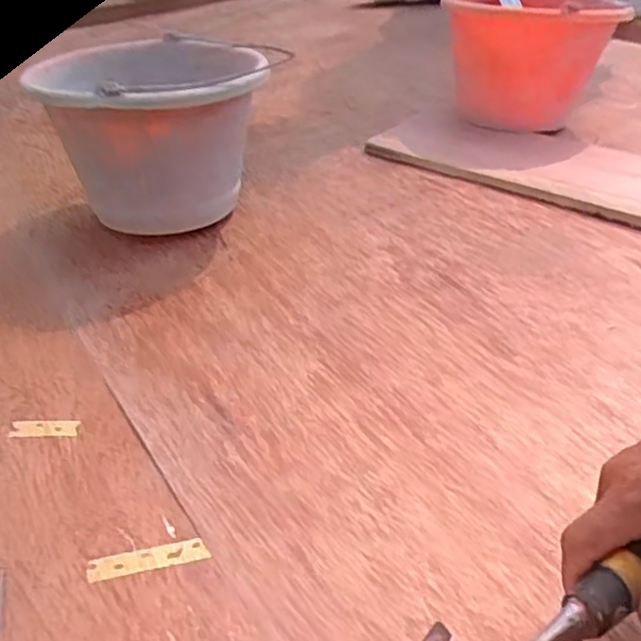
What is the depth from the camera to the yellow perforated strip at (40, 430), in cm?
51.3
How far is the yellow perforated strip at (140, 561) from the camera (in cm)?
42.1
